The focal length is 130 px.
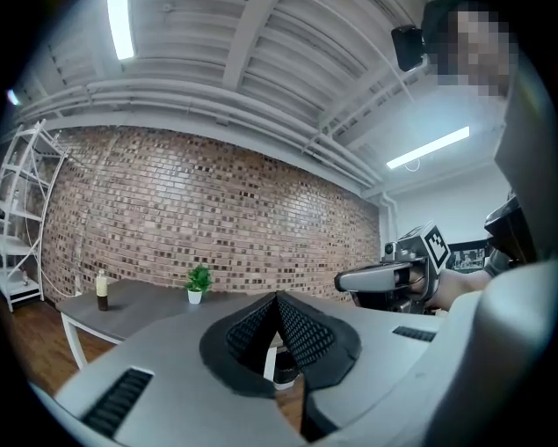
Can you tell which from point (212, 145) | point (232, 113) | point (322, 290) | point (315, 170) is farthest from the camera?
point (315, 170)

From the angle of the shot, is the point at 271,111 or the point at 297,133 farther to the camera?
the point at 297,133

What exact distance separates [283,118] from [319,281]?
1987 mm

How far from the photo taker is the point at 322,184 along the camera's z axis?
1.949m

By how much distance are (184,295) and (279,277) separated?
0.950 metres

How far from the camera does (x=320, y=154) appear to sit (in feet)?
5.654

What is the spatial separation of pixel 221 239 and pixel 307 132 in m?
1.507

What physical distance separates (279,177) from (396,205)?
2521mm

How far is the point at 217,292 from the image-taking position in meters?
1.087

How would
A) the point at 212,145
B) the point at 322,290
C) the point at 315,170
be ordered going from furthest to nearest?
the point at 315,170
the point at 322,290
the point at 212,145

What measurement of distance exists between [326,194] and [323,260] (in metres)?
0.980

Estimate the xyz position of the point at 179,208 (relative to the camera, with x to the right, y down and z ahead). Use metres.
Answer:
(-0.917, -0.135, 1.058)

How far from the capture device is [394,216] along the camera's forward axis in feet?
7.299

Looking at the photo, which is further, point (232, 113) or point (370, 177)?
point (370, 177)

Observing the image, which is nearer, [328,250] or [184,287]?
[184,287]

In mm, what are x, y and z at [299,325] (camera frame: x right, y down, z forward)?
(13, 63, 70)

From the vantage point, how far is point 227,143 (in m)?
1.353

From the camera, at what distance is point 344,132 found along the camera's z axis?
1604 millimetres

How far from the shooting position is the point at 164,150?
102.5 cm

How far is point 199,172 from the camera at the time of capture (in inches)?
46.40

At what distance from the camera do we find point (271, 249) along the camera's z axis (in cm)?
141.7

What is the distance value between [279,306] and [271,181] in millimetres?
1554

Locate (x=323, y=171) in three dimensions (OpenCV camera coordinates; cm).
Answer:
(72.1, -84.4, 200.2)
